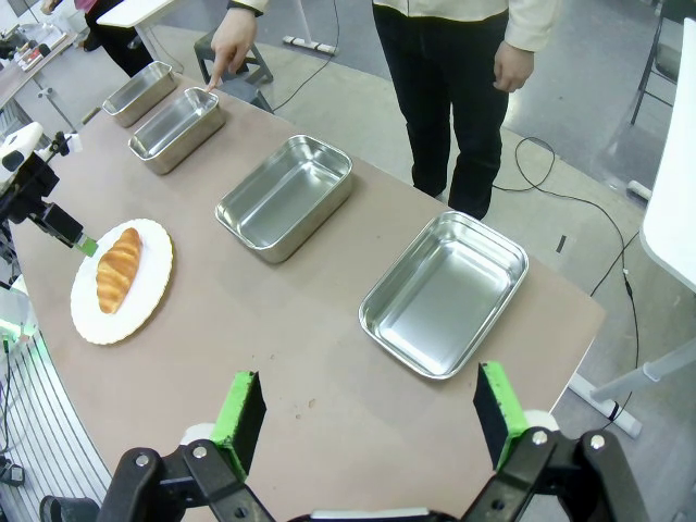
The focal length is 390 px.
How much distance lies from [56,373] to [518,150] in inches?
75.55

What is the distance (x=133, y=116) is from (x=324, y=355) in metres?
0.74

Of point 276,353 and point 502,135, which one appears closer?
point 276,353

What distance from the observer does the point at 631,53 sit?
1901mm

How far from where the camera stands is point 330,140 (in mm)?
1931

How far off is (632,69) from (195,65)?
312.4cm

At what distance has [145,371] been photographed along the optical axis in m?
0.50

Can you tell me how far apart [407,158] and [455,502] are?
5.306 ft

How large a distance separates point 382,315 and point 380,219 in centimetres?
14.5

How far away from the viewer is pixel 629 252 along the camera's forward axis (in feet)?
4.34

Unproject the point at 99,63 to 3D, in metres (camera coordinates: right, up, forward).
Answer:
(-2.342, 1.929, 2.805)

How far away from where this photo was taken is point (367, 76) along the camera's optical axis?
212.4 centimetres

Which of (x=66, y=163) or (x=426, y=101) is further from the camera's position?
(x=426, y=101)

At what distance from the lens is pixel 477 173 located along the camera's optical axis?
120.6 centimetres

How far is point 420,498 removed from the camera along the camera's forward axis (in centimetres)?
36.7

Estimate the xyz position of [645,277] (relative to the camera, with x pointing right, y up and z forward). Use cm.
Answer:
(119.0, -3.6, 126.0)

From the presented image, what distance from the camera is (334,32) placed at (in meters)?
2.43

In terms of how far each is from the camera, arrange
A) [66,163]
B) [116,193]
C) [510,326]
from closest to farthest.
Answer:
[510,326] → [116,193] → [66,163]

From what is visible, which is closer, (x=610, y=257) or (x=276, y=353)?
(x=276, y=353)

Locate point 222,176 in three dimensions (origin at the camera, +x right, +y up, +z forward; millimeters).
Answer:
(-217, 158, 641)

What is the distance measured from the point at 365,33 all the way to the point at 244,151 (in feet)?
7.29

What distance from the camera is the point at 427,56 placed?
0.81 metres

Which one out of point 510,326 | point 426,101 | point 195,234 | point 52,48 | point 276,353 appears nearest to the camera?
point 510,326
